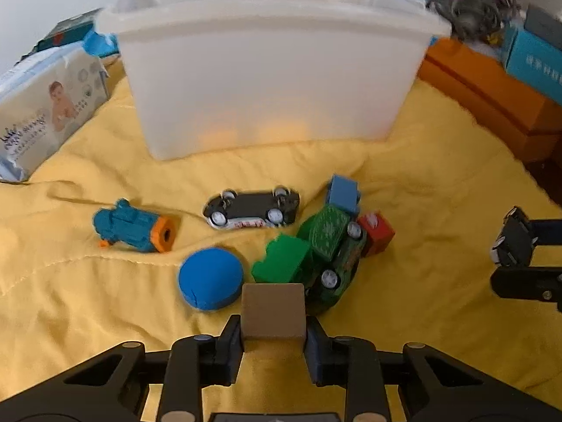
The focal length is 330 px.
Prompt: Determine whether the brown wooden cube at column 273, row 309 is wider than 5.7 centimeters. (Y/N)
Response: N

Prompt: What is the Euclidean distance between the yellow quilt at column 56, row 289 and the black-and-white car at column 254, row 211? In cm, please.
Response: 14.5 centimeters

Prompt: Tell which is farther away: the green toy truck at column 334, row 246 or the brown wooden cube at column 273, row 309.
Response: the green toy truck

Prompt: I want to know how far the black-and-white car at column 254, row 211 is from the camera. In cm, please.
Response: 21.2 centimeters

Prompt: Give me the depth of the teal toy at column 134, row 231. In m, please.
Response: 0.198 meters

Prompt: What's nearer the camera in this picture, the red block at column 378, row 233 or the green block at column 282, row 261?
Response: the green block

